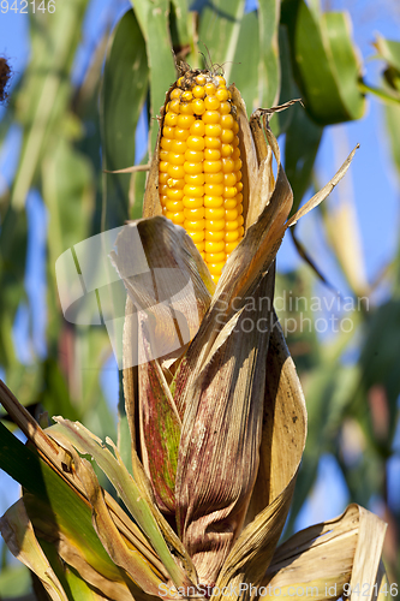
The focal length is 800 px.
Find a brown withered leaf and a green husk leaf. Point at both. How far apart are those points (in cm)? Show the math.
Brown withered leaf: pixel (160, 338), depth ≈ 42.9 cm
Green husk leaf: pixel (120, 487), depth ≈ 41.7 cm
Gap in the image plane ≈ 7.9 cm
Depth gap = 42.9 - 41.7 = 1.2 cm
Total distance = √(gap in the image plane² + depth gap²) = √(7.9² + 1.2²) = 8.0 cm
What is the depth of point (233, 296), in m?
0.419
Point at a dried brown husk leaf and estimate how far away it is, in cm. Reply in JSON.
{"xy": [221, 439], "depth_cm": 41.6}
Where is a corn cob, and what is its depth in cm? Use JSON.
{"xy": [202, 166], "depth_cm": 43.0}
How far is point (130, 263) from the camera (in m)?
0.401
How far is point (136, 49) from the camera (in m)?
0.598
